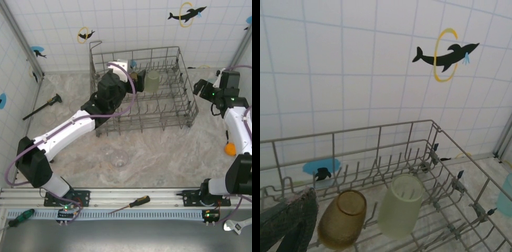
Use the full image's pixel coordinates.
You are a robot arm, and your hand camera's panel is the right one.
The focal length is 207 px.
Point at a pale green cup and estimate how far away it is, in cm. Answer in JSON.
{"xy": [398, 207], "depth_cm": 33.9}
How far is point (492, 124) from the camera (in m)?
0.723
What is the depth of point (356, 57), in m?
0.419
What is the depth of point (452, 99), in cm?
58.4
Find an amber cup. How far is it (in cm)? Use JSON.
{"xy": [343, 222], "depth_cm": 30.2}
